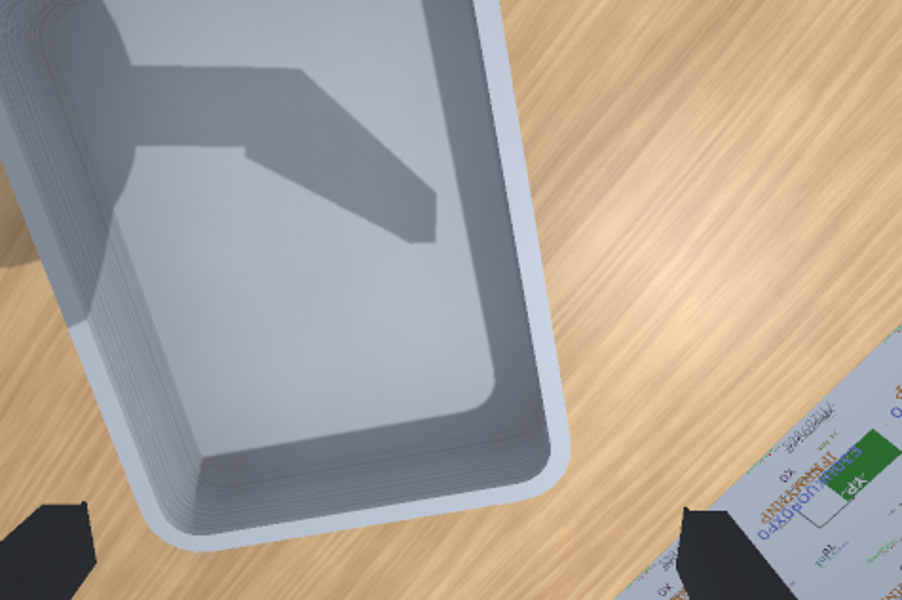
left or right of the jaws: the tray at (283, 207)
(A) right (B) left
(B)
tool tip to the surface at (209, 561), distance please
(A) 0.178 meters (B) 0.268 meters (C) 0.118 meters
(A)
The surface at (834, 54) left of the gripper?
(A) No (B) Yes
(A)
Does the surface at (506, 280) appear on the left or right relative to the tool tip?
(A) left (B) right
(B)
In the wrist cam view, is the tray up or down from where the gripper points, and by how much?
(A) up 0.037 meters (B) down 0.037 meters
(A)
Distance the end effector must still advance to draw even with the surface at (506, 280)?
(A) 0.217 meters (B) 0.116 meters
(B)
How far is the tray in front of your fingers, counting only the gripper's forward direction?
(A) 0.164 meters (B) 0.082 meters (C) 0.116 meters
(C)
